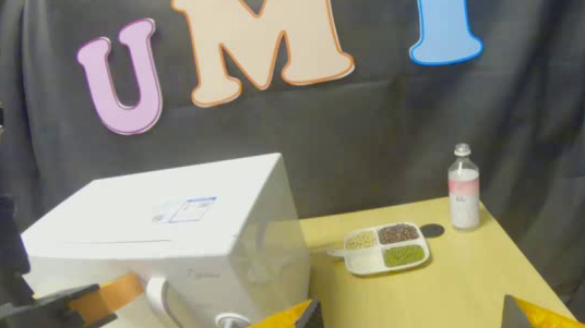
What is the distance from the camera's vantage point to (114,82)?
0.780 meters

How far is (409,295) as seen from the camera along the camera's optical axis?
1.620ft

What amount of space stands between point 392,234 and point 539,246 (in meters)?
0.489

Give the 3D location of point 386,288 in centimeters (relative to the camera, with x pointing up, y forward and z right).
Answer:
(-23.5, 52.9, 14.4)

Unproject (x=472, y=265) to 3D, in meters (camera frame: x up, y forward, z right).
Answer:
(-0.201, 0.511, 0.293)

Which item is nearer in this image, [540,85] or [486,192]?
[540,85]

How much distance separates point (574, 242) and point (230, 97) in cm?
97.2

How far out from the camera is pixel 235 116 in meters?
0.765

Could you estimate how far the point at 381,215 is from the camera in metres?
0.775

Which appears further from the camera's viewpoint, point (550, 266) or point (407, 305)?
point (550, 266)

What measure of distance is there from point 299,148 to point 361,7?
36.7 cm

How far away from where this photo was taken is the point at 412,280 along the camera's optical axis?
0.528m

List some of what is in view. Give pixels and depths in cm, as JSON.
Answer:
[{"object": "divided food tray", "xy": [385, 246], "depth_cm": 62.5}, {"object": "small bottle", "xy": [462, 185], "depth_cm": 58.3}, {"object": "white door handle", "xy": [163, 311], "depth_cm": 32.3}, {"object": "microwave oven", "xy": [176, 225], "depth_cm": 38.7}]

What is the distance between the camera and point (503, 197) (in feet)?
2.406

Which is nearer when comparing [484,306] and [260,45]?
[484,306]

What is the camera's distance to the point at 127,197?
0.519 metres

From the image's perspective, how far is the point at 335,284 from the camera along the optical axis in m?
0.577

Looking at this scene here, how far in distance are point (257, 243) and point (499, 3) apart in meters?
0.697
